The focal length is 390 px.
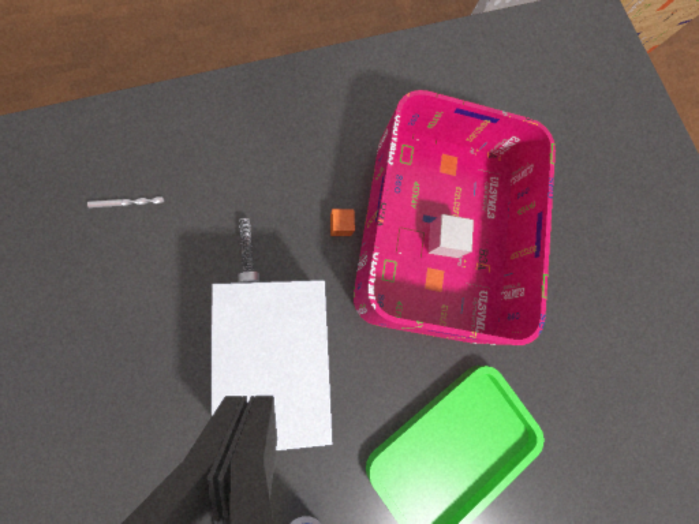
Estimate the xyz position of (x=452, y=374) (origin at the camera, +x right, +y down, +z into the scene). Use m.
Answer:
(0.121, 0.133, 0.461)

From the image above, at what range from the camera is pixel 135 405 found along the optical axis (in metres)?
0.400

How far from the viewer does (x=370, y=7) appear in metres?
1.600

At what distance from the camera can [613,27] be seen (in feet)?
1.988

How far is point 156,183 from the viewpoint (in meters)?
0.445

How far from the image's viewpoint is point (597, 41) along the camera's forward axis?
0.595 meters

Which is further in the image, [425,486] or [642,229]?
[642,229]

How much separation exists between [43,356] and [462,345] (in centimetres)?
45.0

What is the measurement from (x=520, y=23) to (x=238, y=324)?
58.5 centimetres

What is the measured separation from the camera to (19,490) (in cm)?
37.0

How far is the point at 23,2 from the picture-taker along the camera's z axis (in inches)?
53.71

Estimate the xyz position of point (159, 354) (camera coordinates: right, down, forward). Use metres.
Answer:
(-0.201, 0.097, 0.412)

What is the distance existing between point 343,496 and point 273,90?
1.570 ft

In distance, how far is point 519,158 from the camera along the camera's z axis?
0.502 meters

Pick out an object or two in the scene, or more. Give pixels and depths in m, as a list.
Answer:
- bolt (247,254): 0.431 m
- tray (456,452): 0.442 m
- cube (341,223): 0.447 m
- block (451,236): 0.448 m
- bin (464,182): 0.508 m
- box (275,354): 0.347 m

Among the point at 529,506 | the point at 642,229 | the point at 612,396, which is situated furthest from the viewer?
the point at 642,229

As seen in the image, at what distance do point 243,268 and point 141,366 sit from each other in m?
0.145

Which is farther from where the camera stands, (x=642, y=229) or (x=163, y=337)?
(x=642, y=229)
